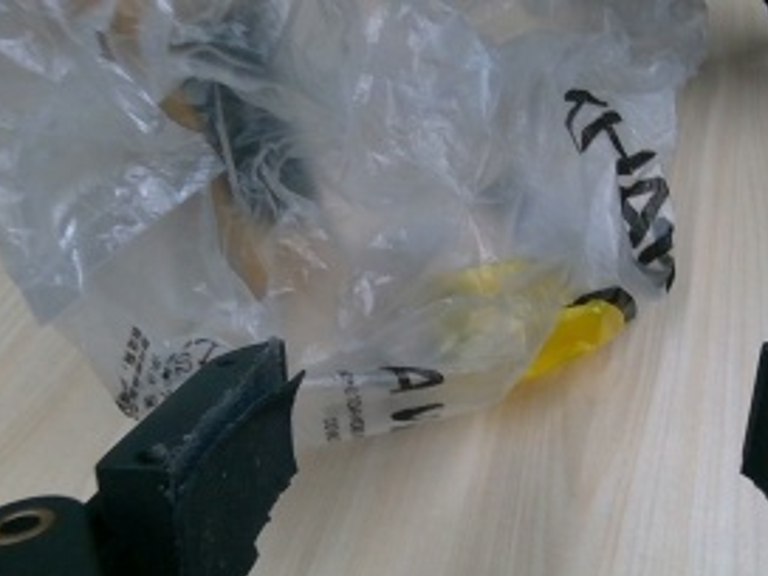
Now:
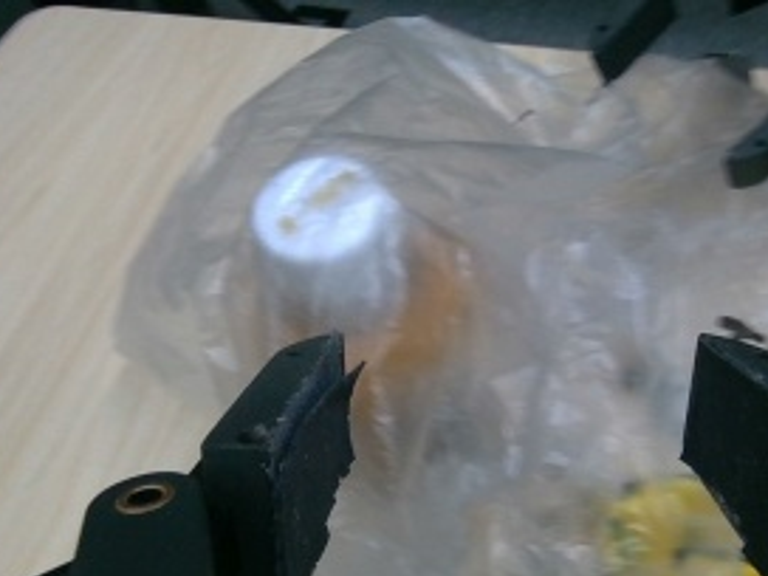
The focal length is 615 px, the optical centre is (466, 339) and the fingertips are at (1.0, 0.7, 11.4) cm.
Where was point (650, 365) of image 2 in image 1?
[515, 182]
